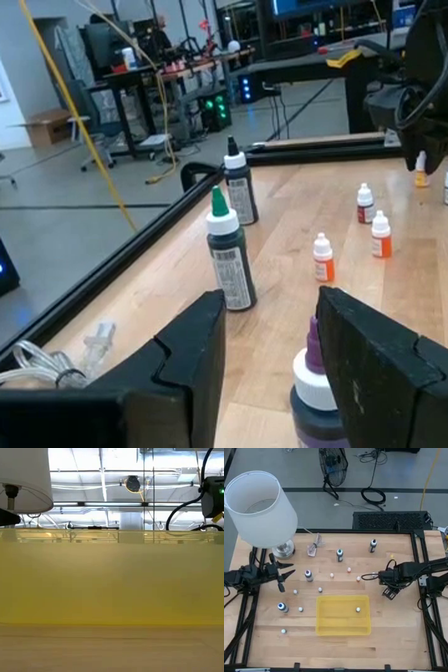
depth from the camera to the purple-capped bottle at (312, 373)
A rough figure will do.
about 21 centimeters
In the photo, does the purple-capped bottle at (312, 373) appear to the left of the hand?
no
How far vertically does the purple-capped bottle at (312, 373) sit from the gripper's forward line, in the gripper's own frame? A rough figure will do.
9 centimeters down
